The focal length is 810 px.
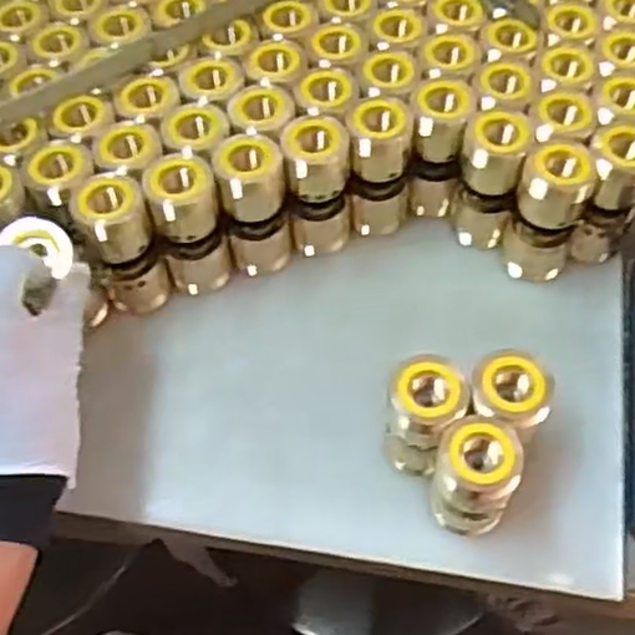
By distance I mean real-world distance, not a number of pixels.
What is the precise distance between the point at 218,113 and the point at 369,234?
0.134 meters

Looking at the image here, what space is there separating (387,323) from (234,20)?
223 mm

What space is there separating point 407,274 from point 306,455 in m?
0.145

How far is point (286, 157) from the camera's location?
0.482 meters

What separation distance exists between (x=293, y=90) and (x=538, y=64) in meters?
0.156

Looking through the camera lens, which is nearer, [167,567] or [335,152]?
[335,152]

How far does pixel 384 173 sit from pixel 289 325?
0.377ft

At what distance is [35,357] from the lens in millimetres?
390

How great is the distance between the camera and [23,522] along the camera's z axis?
394mm

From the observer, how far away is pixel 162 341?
50.9 cm

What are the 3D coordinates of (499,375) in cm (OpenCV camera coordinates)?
(9.4, 3.0, 41.3)

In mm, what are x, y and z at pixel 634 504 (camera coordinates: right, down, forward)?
(176, 104, 445)

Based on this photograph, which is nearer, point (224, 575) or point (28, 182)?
point (28, 182)

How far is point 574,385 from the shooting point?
1.601 ft

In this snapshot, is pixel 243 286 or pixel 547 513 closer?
pixel 547 513

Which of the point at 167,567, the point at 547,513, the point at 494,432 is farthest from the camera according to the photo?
the point at 167,567

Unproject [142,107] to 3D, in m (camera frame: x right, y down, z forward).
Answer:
(-0.109, -0.130, 0.512)

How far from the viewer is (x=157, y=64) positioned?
0.530m

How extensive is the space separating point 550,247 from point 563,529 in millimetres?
173

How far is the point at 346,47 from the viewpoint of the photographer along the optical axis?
52.7 centimetres

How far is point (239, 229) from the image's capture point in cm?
51.0

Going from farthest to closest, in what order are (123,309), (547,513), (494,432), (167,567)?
(167,567) > (123,309) > (547,513) > (494,432)

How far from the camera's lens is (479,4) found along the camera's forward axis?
21.37 inches
